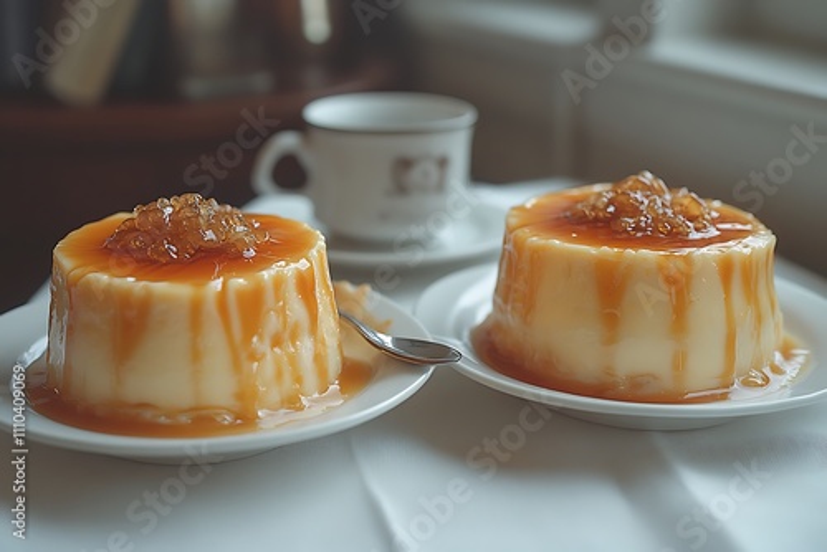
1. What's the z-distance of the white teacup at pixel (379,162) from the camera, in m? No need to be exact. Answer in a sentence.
From the lens, the white teacup at pixel (379,162) is about 0.81 meters away.
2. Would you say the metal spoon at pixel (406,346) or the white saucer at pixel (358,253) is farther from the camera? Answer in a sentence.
When the metal spoon at pixel (406,346) and the white saucer at pixel (358,253) are compared by camera distance, the farther is the white saucer.
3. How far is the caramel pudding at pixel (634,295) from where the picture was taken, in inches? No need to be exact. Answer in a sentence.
The caramel pudding at pixel (634,295) lies at roughly 24 inches from the camera.
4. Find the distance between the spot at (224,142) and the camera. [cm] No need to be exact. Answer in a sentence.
The distance from the camera to the spot at (224,142) is 105 centimeters.
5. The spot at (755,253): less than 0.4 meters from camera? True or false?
False
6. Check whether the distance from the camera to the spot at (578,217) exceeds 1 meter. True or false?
False
